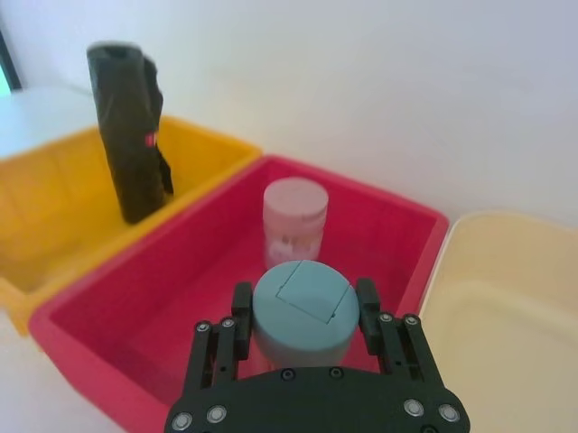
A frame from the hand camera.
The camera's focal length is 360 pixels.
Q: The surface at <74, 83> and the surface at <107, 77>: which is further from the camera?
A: the surface at <74, 83>
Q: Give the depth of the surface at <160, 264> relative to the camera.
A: I'd estimate 10.1 inches.
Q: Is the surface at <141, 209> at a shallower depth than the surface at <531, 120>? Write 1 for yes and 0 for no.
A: 0
